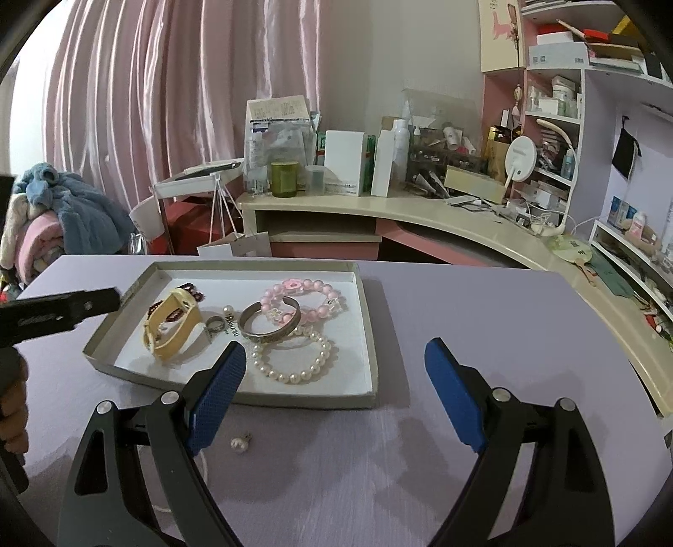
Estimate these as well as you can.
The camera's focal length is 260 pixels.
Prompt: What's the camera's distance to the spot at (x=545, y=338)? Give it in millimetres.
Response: around 245 mm

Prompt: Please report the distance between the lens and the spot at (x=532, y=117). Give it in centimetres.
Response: around 58.8 cm

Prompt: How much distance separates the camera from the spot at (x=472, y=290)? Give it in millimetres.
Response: around 331 mm

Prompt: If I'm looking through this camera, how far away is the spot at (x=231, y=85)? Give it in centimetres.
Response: around 73.9 cm

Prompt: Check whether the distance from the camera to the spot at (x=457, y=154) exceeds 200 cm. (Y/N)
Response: N

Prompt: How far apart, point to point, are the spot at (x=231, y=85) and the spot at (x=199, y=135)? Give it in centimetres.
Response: around 24.4 cm

